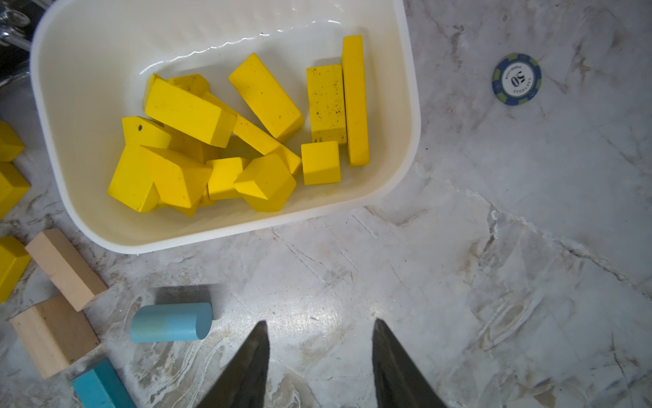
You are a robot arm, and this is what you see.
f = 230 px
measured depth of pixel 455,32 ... 199 millimeters
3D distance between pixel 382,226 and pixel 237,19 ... 203 millimeters
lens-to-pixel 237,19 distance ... 183 millimeters
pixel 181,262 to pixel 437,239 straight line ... 247 millimeters
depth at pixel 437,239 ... 213 millimeters
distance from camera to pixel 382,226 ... 214 millimeters
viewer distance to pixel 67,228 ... 227 millimeters
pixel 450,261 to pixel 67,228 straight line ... 375 millimeters
